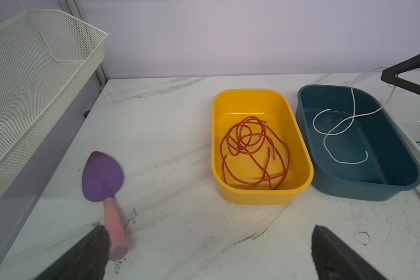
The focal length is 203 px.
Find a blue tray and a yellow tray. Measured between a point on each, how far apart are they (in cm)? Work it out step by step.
Blue tray: at (366, 192), depth ≈ 32.0 cm
Yellow tray: at (260, 91), depth ≈ 46.6 cm
Difference across the image ≈ 21.8 cm
Depth difference = 46.6 − 32.0 = 14.6 cm
Straight-line distance = √(difference across the image² + depth difference²) = √(21.8² + 14.6²) = 26.2 cm
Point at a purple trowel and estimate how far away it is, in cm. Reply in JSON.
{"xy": [101, 176], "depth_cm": 38.6}
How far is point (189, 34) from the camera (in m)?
0.581
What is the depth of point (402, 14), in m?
0.543
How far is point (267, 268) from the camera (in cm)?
28.8
